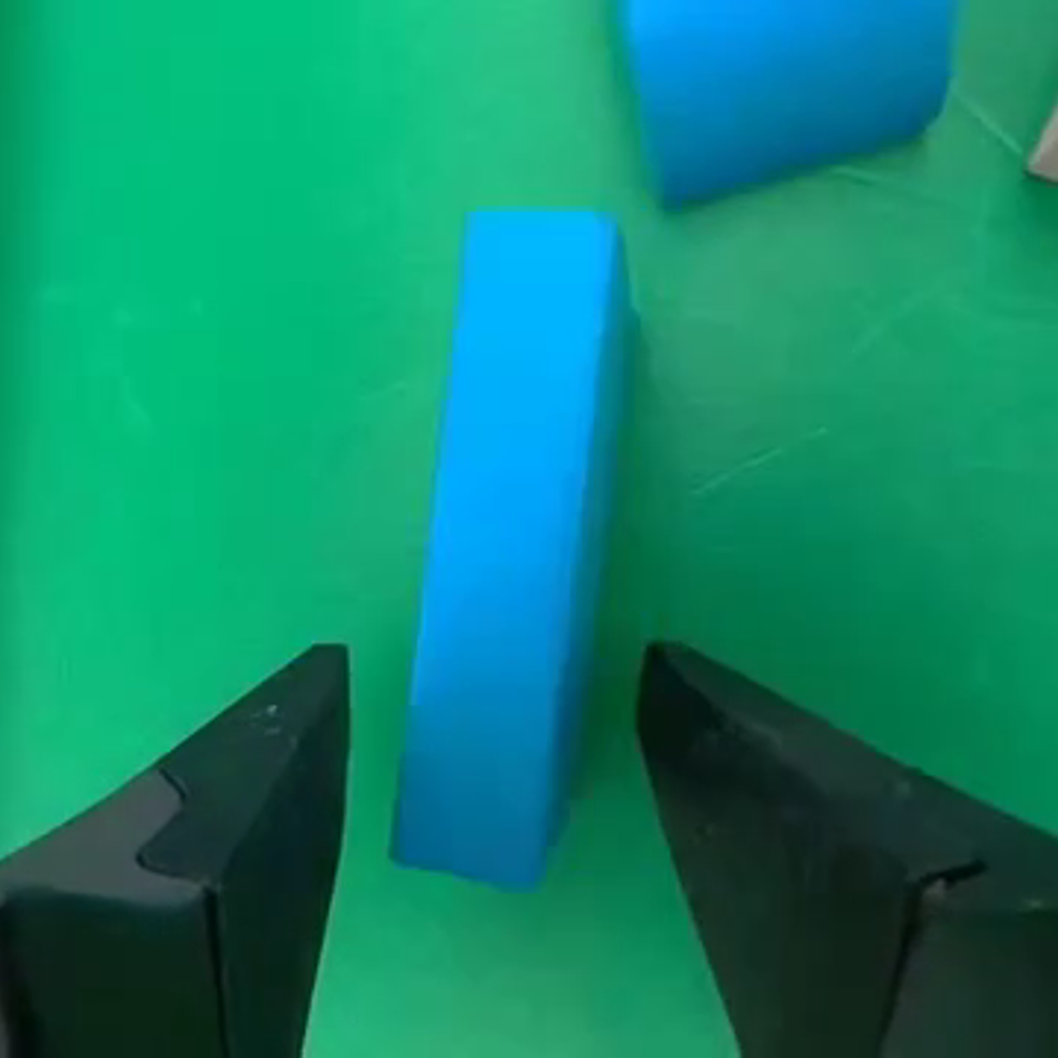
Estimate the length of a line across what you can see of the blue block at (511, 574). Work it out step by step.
Actual size ≈ 6.2 cm
Edges: (475, 876), (556, 211)
Apparent size = √((556 - 475)² + (876 - 211)²) = 670 px
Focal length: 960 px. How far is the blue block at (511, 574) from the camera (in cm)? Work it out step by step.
Distance from the camera = focal length · actual size / apparent size = 960 · 6.2 / 670 = 8.9 cm
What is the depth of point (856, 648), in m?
0.106
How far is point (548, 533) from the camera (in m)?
0.087
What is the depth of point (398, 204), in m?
0.120
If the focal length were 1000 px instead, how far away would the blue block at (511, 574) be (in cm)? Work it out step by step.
Distance from the camera = focal length · actual size / apparent size = 1000 · 6.2 / 670 = 9.3 cm
